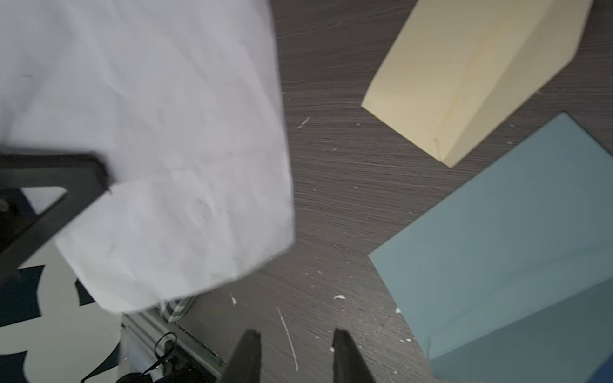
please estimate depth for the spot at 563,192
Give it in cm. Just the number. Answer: 25.4
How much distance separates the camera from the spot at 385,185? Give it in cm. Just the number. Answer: 35.0
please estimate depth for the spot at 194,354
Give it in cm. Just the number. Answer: 57.5
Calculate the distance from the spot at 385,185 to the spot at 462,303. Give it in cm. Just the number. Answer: 12.9
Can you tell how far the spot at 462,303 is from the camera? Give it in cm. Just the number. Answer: 30.5
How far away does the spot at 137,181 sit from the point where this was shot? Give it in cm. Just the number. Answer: 14.4
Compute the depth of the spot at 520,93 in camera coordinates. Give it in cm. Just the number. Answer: 24.9
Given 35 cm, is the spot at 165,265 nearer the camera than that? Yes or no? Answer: yes
